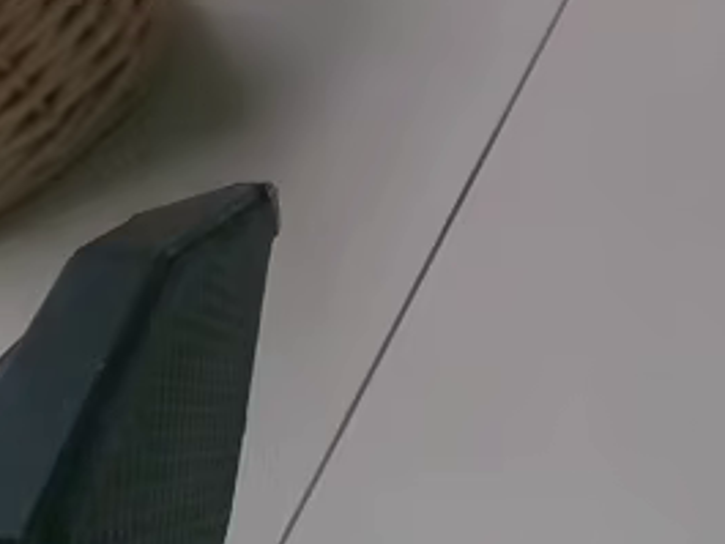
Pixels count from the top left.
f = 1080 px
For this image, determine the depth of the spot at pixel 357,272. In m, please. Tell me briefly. Looking through the camera, the spot at pixel 357,272 is about 0.299 metres away.
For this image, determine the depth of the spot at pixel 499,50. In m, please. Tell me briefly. Looking through the camera, the spot at pixel 499,50 is about 0.339 metres away.
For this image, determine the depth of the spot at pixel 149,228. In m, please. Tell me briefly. Looking through the camera, the spot at pixel 149,228 is about 0.086 metres away.
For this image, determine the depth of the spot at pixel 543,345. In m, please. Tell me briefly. Looking through the camera, the spot at pixel 543,345 is about 0.262 metres away.
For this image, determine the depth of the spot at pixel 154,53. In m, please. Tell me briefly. Looking through the camera, the spot at pixel 154,53 is about 0.378 metres away.
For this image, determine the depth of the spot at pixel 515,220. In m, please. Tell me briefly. Looking through the camera, the spot at pixel 515,220 is about 0.291 metres away.
